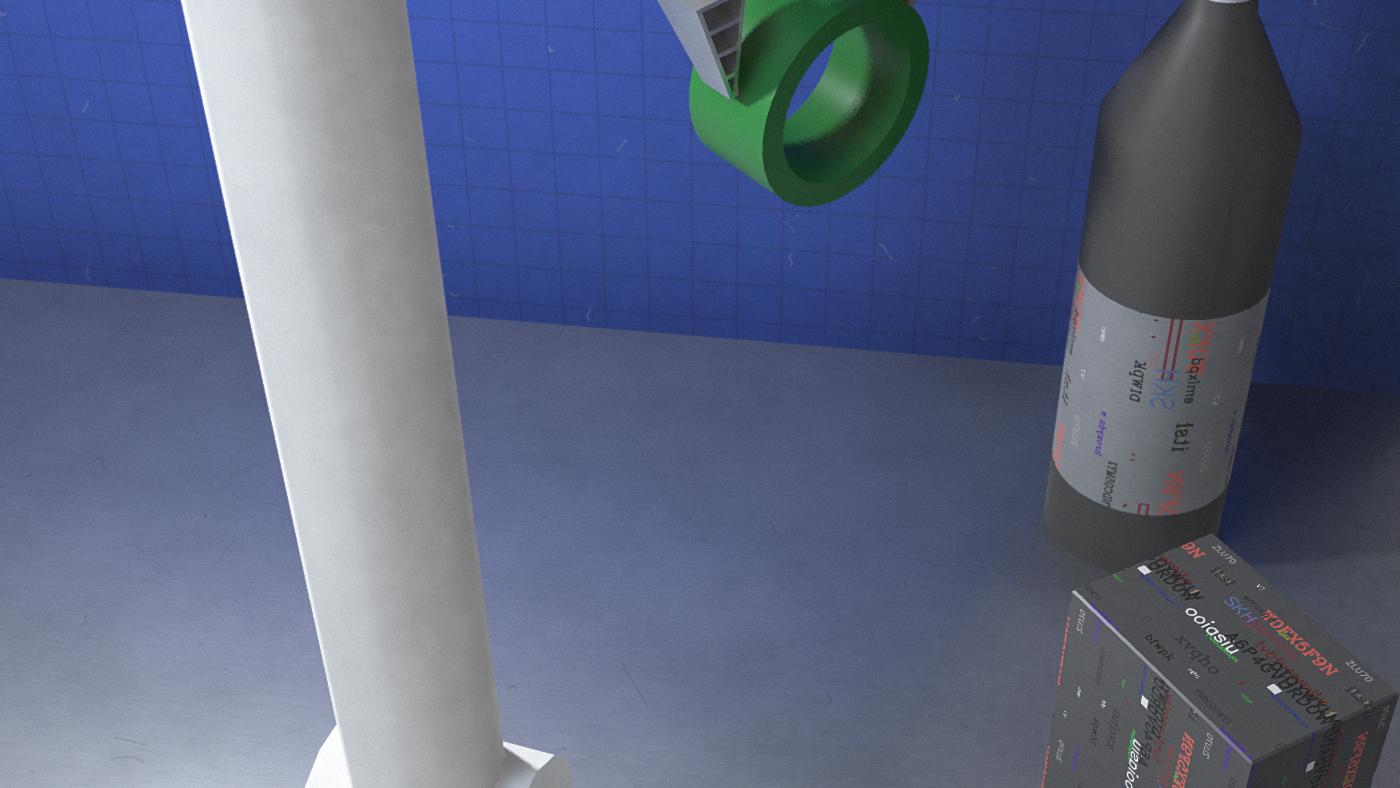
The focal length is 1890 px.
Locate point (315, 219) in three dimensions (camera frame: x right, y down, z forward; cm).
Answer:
(-8.2, -3.7, 40.4)

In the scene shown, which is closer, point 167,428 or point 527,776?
point 527,776

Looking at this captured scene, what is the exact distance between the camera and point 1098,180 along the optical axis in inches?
33.19

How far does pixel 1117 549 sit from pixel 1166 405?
0.092 m

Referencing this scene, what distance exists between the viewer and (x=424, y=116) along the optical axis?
43.51 inches

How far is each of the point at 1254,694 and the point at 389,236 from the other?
36.0 cm

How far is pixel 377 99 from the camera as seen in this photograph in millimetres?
393

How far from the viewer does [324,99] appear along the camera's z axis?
1.267 feet

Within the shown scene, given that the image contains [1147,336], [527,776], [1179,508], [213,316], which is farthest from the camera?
[213,316]

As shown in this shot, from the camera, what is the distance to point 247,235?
0.414m

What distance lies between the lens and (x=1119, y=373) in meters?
0.875

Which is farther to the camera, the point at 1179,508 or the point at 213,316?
the point at 213,316

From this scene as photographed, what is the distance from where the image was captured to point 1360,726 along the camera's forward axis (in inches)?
24.83

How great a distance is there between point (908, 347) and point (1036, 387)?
11.1cm

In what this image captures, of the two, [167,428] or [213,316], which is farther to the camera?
[213,316]

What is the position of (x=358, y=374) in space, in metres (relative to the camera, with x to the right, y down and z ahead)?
(-0.078, -0.004, 0.431)

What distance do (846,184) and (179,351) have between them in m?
0.447

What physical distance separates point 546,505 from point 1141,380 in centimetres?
31.2

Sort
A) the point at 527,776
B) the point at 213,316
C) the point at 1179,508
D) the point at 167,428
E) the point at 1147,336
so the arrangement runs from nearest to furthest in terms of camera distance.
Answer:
1. the point at 527,776
2. the point at 1147,336
3. the point at 1179,508
4. the point at 167,428
5. the point at 213,316

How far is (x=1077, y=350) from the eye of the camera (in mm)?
895

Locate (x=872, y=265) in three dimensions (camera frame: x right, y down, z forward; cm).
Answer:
(10.2, -7.6, 112.1)

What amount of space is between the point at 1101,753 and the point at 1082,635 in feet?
0.155

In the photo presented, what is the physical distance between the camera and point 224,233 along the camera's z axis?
3.864 feet
